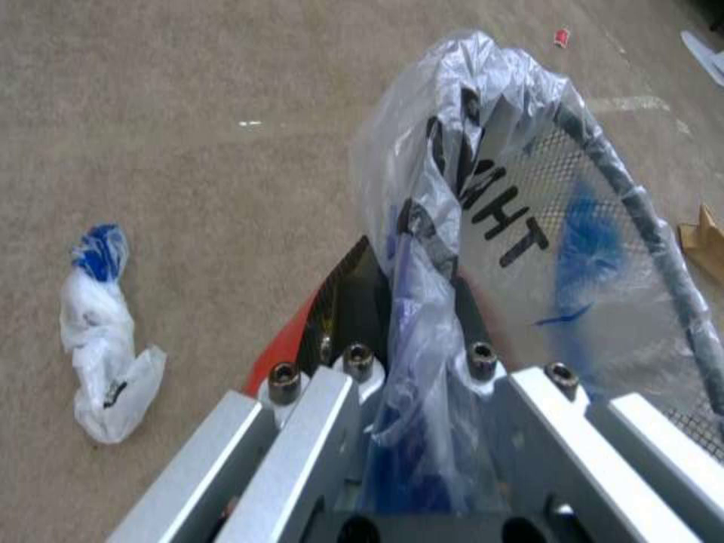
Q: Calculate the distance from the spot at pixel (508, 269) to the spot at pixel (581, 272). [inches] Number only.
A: 1.5
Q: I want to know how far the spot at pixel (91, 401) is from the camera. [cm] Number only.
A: 33.3
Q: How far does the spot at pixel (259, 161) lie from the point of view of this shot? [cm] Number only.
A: 55.9
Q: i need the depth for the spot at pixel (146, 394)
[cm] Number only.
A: 35.9
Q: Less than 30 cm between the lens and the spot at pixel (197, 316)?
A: No
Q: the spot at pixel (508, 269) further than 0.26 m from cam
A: No
